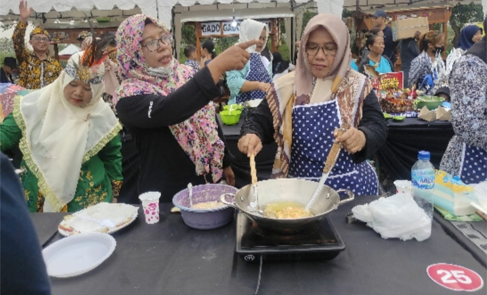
[request] Kindly provide the distance between the white plastic bag at 395,217 and the stainless steel wok at 289,195.
(a) 2 feet
(b) 1 foot
(c) 4 feet
[reply] b
[request] how long the white plate at 98,214 in real life
Report lengths in feet.
[reply] 1 foot
[request] 0.13 feet wide hole, the plastic water bottle at 423,182 pass or not
(a) Yes
(b) No
[reply] b
